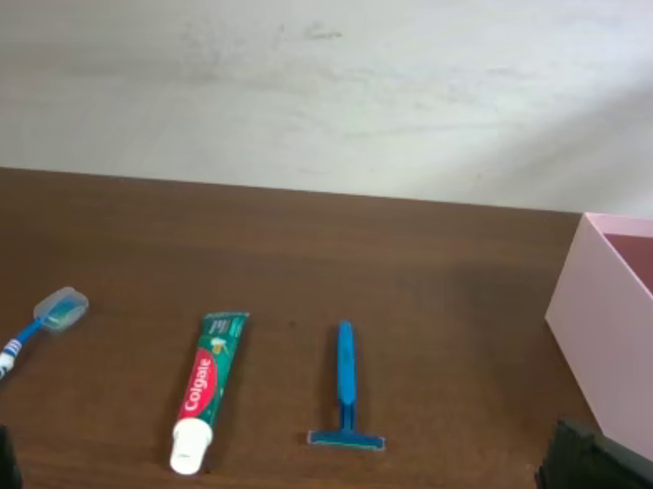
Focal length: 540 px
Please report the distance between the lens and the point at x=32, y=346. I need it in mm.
approximately 354 mm
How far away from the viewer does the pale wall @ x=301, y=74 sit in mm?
approximately 567 mm
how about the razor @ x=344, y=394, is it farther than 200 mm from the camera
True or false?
true
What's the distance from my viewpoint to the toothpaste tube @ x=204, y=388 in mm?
approximately 308 mm
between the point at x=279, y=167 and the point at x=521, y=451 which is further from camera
the point at x=279, y=167
